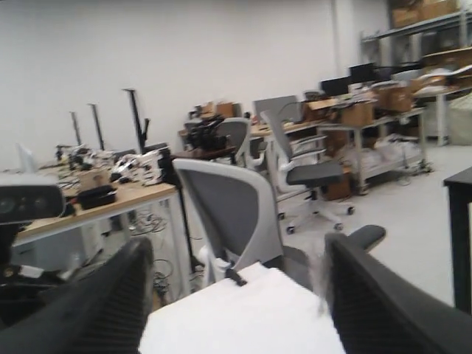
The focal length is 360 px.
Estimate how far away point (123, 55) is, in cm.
455.2
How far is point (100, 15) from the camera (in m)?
4.35
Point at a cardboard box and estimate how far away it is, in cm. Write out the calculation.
Pixel: (358, 114)
Edge pixels: (342, 116), (373, 113)
Apparent size = sqrt((373 - 342)^2 + (116 - 113)^2) = 31 px
Physical size: about 28.9 cm
Distance = focal length * physical size / apparent size = 360 * 28.9 / 31 = 335.6 cm
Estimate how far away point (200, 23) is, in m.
4.87
